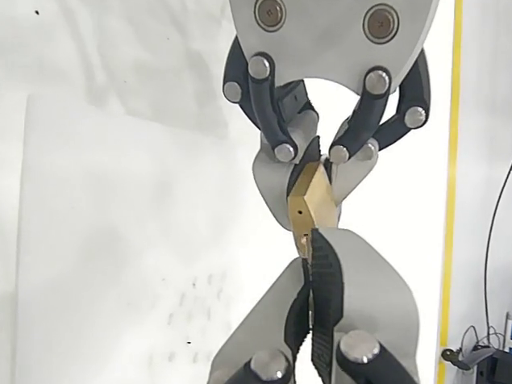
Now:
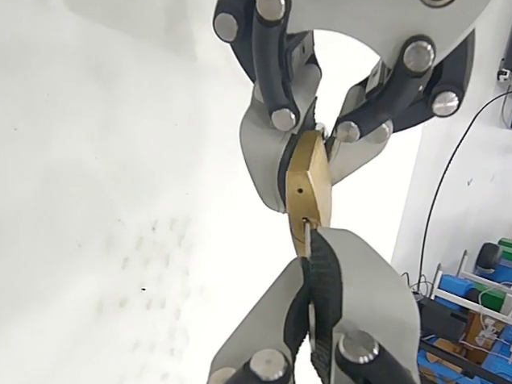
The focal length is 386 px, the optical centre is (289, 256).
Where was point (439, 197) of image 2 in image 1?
[492, 243]
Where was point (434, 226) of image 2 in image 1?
[493, 274]
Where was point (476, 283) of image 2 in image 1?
out of view
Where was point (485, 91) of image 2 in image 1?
out of view
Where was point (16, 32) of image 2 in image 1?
[73, 132]
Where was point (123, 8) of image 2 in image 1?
[157, 102]
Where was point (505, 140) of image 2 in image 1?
out of view
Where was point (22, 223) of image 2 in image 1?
[82, 288]
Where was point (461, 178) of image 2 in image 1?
out of view
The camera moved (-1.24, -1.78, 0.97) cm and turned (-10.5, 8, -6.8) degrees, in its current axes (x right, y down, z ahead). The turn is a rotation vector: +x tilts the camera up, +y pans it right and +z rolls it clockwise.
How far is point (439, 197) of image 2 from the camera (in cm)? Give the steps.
In image 1: (492, 243)
Lens distortion: small
With the camera's turn undone = (492, 243) rotated by (10.5, -8, 6.8) degrees = (434, 194)
Disparity in x = 434 - 439 = -5 px, too small to triangulate
Estimated depth ~ 255.4 cm
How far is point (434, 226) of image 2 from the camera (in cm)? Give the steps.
In image 1: (493, 274)
Lens distortion: small
With the camera's turn undone = (493, 274) rotated by (10.5, -8, 6.8) degrees = (430, 224)
Disparity in x = 430 - 434 = -4 px, too small to triangulate
Estimated depth ~ 267.0 cm
